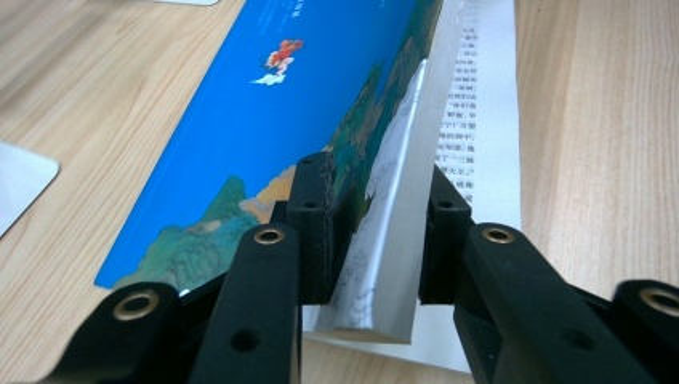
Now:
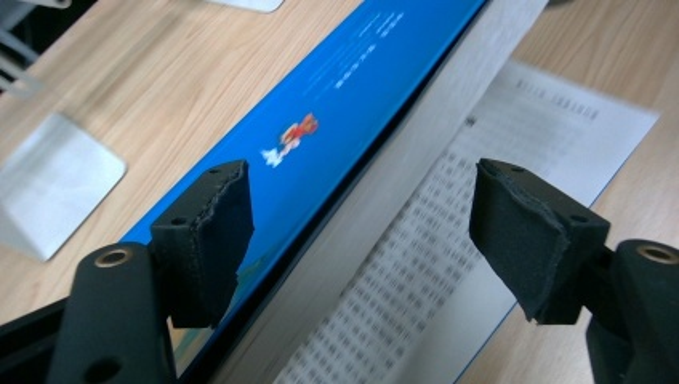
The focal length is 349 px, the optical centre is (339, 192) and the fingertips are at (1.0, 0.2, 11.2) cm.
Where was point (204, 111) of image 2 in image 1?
[152, 98]
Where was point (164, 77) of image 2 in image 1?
[95, 72]
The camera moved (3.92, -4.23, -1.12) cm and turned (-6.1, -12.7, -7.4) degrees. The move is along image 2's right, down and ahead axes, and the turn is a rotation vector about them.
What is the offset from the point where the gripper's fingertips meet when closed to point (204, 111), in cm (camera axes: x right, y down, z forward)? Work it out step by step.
In image 1: (152, 98)
Lens distortion: small
With the camera's turn undone = (152, 98) rotated by (6.1, 12.7, 7.4) degrees = (252, 49)
Disparity in y = 49 - 111 = -62 px
Pixels from centre = 49 - 192 = -143 px
Depth = (focal length · move down - pixels from centre · move ahead) / disparity = (349 · (-4.23) - (-143) · (-1.12)) / (-62) = (-1476.27 - 160.16) / (-62) = -1636.43 / (-62) = 26.4 cm
Right of the camera ≈ -10.4 cm
Down from the camera ≈ -6.2 cm
From the fingertips = (right, down, depth) - fingertips = (-10.4, -6.2, 26.4) - (1.0, 0.2, 11.2) = (-11.4, -6.4, 15.2) cm
Would closing now pinch that exact spot? no
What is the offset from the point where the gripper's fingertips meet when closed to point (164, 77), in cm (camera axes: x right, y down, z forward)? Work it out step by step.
In image 1: (95, 72)
Lens distortion: small
With the camera's turn undone = (95, 72) rotated by (6.1, 12.7, 7.4) degrees = (206, 21)
Disparity in y = 21 - 77 = -56 px
Pixels from centre = 21 - 192 = -171 px
Depth = (focal length · move down - pixels from centre · move ahead) / disparity = (349 · (-4.23) - (-171) · (-1.12)) / (-56) = (-1476.27 - 191.52) / (-56) = -1667.79 / (-56) = 29.8 cm
Right of the camera ≈ -15.1 cm
Down from the camera ≈ -9.9 cm
From the fingertips = (right, down, depth) - fingertips = (-15.1, -9.9, 29.8) - (1.0, 0.2, 11.2) = (-16.1, -10.1, 18.6) cm
Would closing now pinch that exact spot? no
